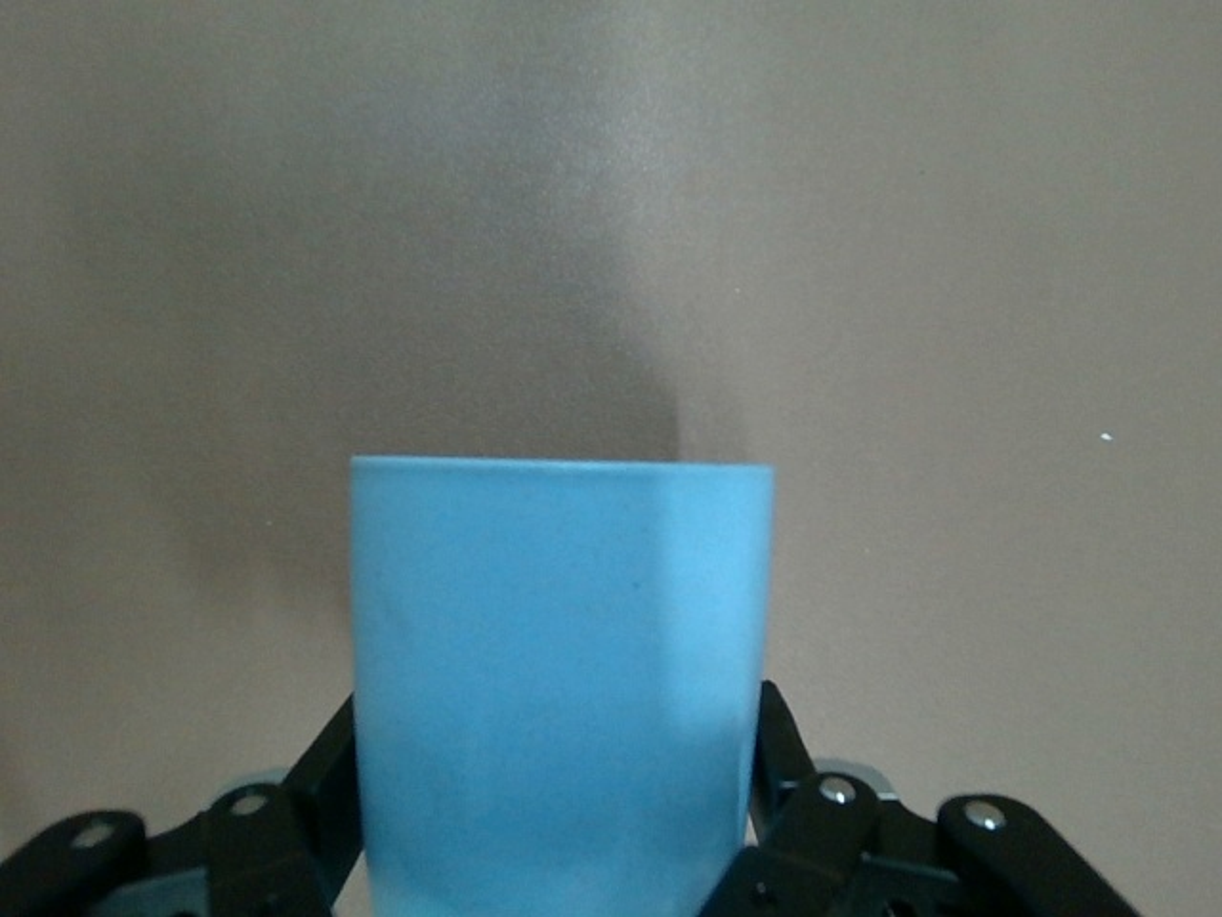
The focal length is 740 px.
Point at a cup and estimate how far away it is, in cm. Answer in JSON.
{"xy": [558, 616], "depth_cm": 10.4}
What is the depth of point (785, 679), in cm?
18.7
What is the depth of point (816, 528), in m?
0.19
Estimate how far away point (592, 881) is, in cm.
11.0
